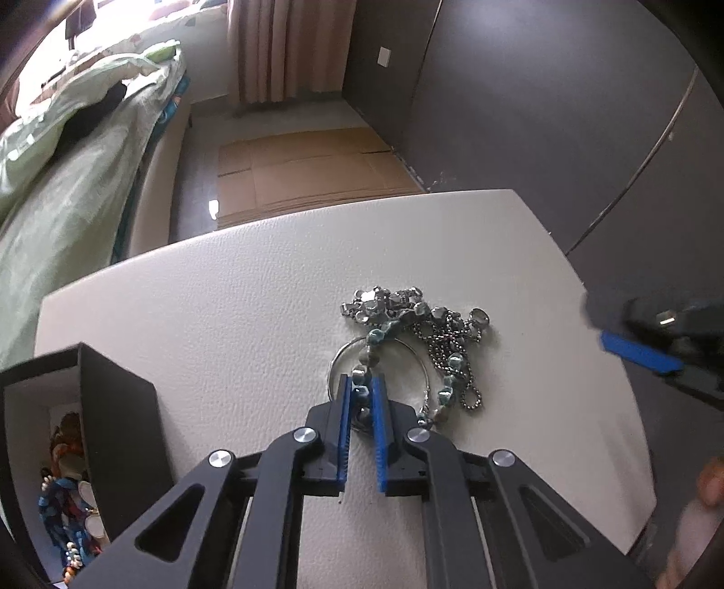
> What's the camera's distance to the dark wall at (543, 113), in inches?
15.5 inches
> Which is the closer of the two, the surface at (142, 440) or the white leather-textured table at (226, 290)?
The surface at (142, 440)
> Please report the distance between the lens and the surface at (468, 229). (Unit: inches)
7.5 inches
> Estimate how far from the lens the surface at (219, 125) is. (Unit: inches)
39.2 inches
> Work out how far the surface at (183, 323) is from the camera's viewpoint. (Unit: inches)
5.0 inches
